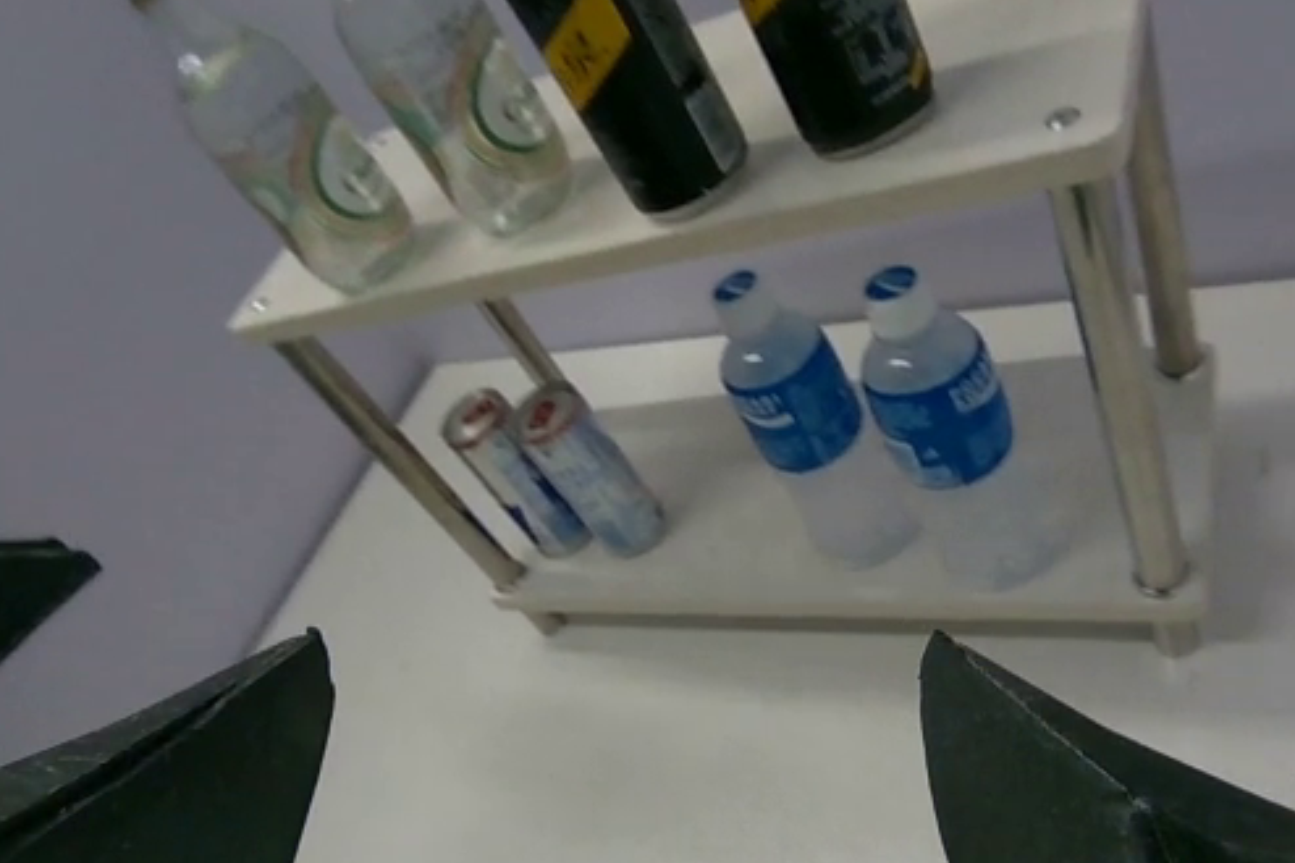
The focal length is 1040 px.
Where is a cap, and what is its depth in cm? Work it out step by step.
Pixel: (900, 297)
Endpoints: (892, 269), (909, 338)
Apparent span = sqrt((909 - 892)^2 + (338 - 269)^2) = 71 px
Physical span ≈ 3.2 cm
Distance = focal length * physical span / apparent span = 1040 * 3.2 / 71 = 46.9 cm
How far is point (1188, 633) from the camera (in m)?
0.57
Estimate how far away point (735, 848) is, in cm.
64.3
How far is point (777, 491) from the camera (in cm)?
72.5
